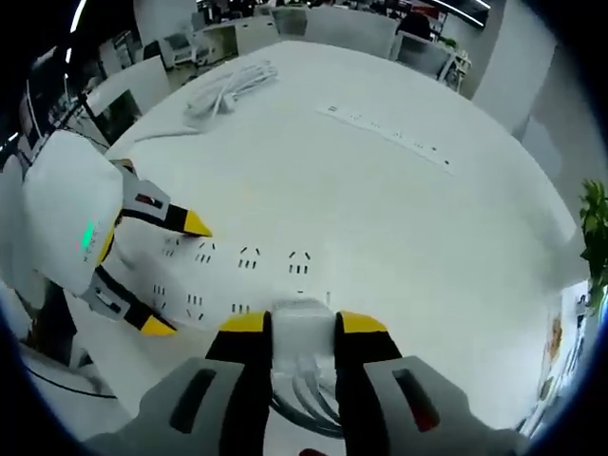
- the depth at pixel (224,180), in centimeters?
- 24.1 cm
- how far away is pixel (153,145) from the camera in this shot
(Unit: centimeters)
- 28.5 cm
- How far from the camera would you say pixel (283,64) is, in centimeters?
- 44.1 cm
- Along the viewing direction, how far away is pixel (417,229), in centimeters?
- 21.3 cm
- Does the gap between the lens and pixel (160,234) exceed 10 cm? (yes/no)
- yes
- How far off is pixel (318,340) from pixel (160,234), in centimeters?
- 21.9 cm
